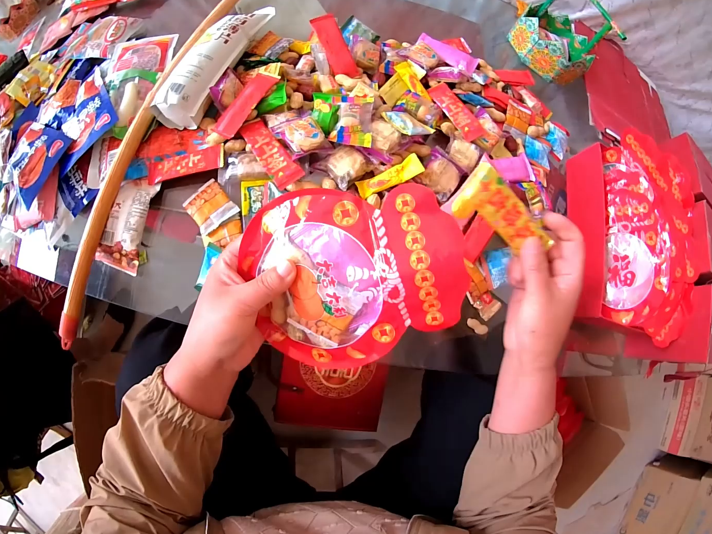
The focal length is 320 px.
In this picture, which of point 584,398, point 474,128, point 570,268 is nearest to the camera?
point 570,268

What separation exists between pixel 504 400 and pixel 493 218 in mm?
185

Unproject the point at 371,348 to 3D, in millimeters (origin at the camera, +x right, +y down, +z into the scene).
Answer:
(14, 72, 275)

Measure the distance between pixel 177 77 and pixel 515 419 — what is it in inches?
20.84

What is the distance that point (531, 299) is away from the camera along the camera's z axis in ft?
0.787

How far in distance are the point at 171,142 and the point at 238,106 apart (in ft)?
0.346

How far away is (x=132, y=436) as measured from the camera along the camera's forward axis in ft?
0.699

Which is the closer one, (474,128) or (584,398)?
(474,128)

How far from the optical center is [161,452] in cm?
21.3

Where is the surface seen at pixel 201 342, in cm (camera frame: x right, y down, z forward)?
(-12.7, 6.2, 23.6)

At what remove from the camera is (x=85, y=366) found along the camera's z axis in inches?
18.41

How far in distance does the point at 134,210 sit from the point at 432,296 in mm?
348

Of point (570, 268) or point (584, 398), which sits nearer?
point (570, 268)

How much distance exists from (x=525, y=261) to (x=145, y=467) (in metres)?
0.397

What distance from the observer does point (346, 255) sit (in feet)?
0.799

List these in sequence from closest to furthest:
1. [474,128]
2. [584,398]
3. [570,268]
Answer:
[570,268] < [474,128] < [584,398]

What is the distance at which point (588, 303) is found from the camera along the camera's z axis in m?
0.328

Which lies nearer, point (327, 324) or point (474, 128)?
point (327, 324)

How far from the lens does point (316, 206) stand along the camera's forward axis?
0.246 metres

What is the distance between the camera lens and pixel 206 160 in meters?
0.331

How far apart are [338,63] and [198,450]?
480 millimetres

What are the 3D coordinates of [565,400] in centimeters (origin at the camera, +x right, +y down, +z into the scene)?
(60.4, 38.3, 71.3)

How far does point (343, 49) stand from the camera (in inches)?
13.80
